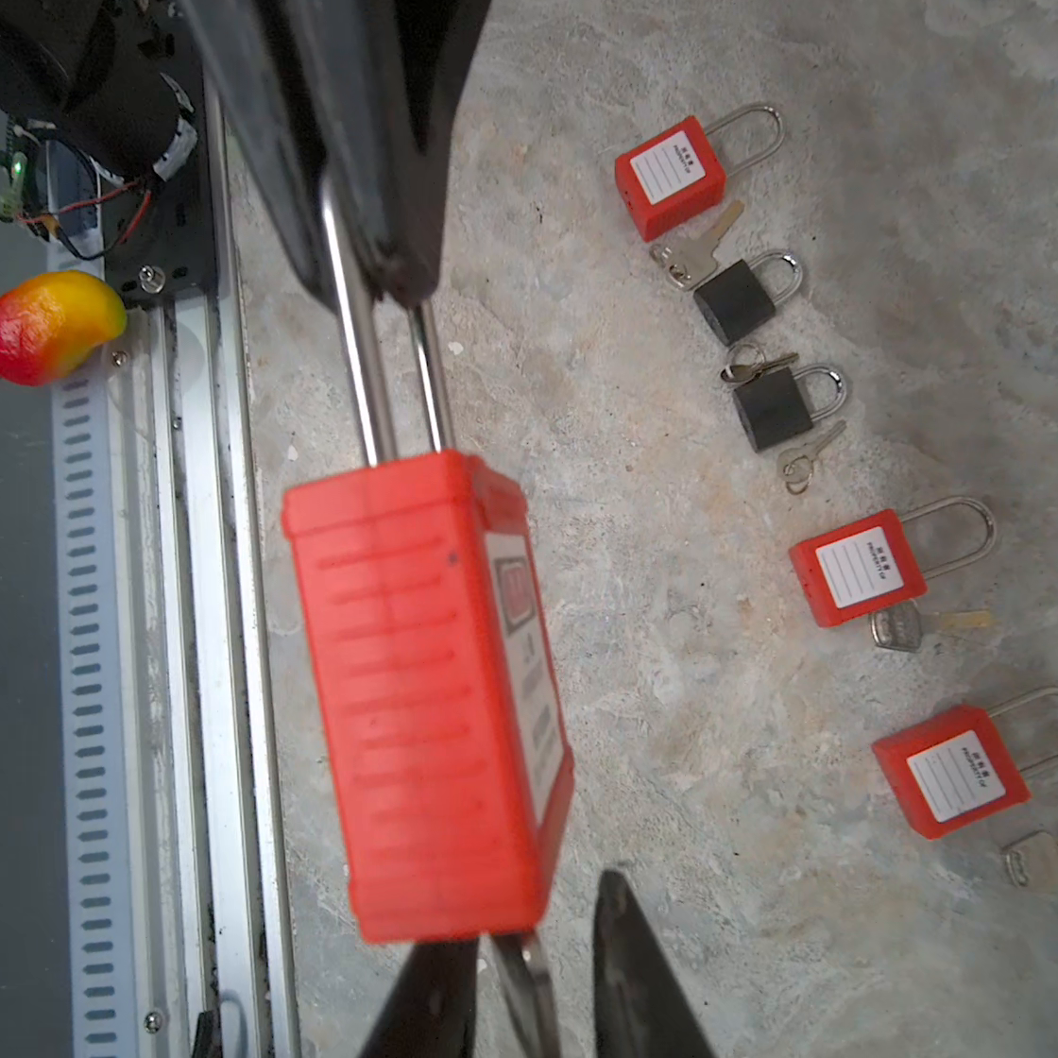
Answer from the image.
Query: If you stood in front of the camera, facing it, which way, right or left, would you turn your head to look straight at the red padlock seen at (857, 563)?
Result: left
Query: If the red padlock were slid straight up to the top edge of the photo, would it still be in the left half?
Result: no
